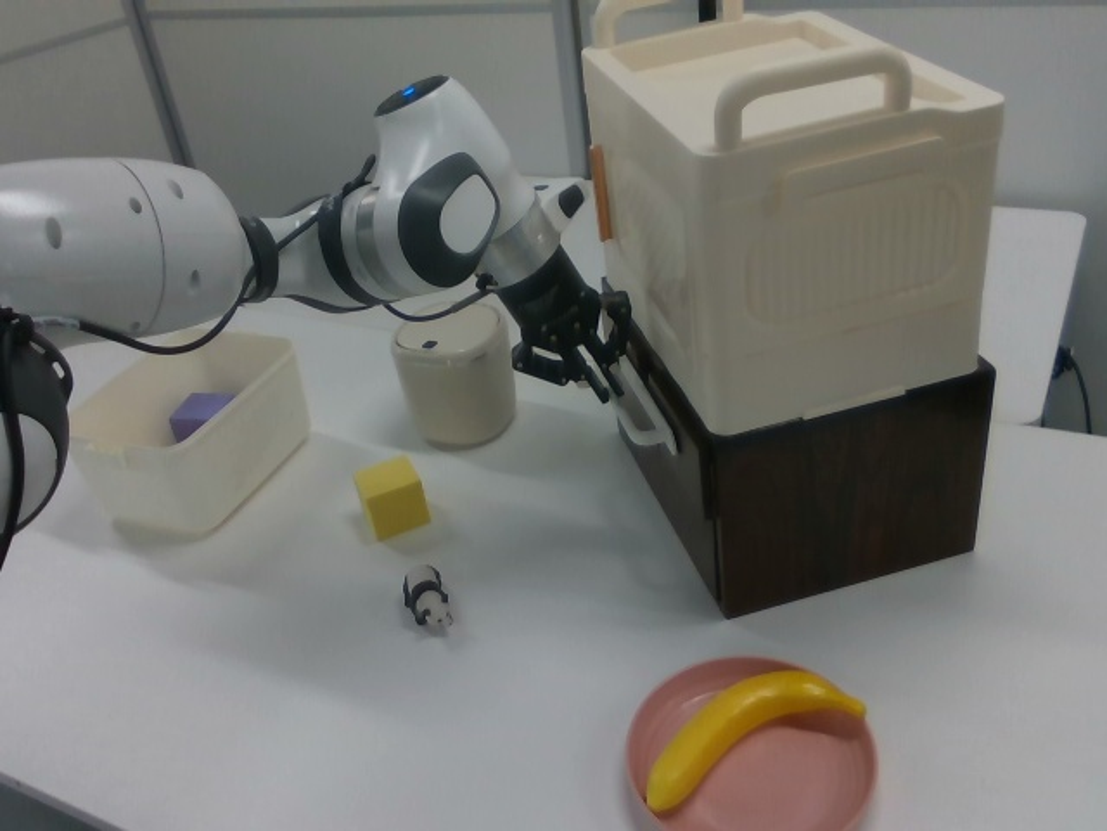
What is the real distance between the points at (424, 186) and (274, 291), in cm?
14.8
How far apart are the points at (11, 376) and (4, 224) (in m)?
0.086
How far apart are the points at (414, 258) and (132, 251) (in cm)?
24.4
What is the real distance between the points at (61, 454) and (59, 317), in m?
0.080
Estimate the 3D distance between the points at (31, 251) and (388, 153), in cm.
32.6
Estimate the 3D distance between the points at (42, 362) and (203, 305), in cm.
11.7
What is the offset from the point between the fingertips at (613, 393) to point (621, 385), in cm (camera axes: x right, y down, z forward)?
0.8, -0.8, -1.4
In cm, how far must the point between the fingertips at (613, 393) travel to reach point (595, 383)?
2.9
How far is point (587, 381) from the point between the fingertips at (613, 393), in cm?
3.9
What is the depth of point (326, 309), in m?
0.897
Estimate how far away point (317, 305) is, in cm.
88.9
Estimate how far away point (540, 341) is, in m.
0.994
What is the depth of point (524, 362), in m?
1.006
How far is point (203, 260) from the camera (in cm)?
63.1
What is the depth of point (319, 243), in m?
0.844
